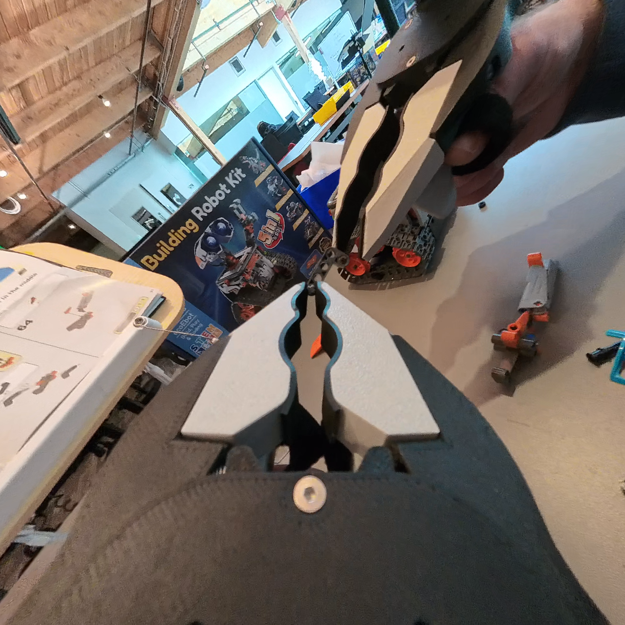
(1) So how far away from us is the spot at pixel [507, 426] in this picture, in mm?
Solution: ~172 millimetres
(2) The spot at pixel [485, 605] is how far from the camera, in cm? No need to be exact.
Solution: ~4 centimetres
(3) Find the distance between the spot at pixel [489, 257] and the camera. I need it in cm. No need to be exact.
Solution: ~27 centimetres
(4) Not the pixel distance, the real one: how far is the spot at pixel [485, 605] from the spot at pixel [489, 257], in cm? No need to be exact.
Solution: ~30 centimetres
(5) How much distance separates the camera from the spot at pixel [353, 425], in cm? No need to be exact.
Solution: ~7 centimetres
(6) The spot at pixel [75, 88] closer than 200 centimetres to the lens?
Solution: no
